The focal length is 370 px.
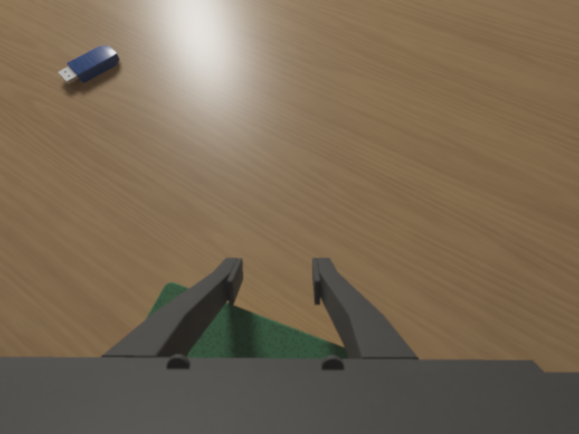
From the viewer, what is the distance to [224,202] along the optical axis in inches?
8.68

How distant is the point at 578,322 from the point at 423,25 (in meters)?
0.237

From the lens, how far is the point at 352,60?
27.8 cm

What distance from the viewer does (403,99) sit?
25.6 cm

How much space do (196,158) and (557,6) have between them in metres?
0.314

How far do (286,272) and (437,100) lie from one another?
0.529 ft

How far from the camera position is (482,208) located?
0.211 meters

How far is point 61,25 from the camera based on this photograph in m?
0.314

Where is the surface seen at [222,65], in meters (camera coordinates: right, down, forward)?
(-0.051, -0.115, 0.281)

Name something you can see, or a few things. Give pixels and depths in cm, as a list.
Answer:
- plug [90, 64]: 27.5 cm

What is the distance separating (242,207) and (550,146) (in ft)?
0.640

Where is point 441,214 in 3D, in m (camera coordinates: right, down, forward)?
(0.086, -0.001, 0.210)

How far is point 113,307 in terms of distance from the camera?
0.628 feet

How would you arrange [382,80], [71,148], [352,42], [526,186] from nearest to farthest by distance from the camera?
[526,186] → [71,148] → [382,80] → [352,42]

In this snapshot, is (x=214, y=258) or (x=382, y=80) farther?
(x=382, y=80)

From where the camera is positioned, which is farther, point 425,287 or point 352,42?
point 352,42

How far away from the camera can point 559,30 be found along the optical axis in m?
0.285

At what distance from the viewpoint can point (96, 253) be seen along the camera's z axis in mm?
207
